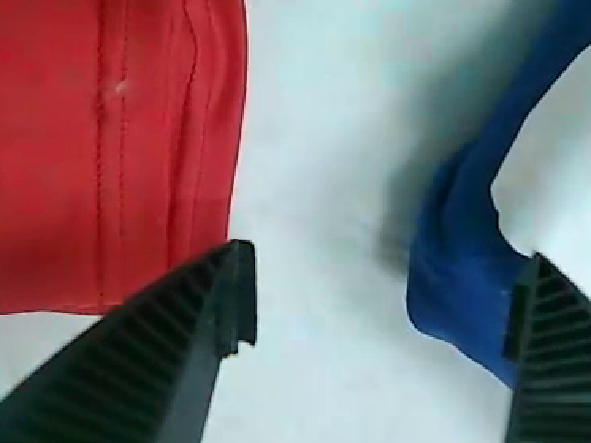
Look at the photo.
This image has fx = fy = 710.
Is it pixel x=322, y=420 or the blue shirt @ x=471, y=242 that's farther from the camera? pixel x=322, y=420
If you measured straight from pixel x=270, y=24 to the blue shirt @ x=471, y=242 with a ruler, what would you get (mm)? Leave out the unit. 81
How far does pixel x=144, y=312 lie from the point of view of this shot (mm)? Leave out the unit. 112
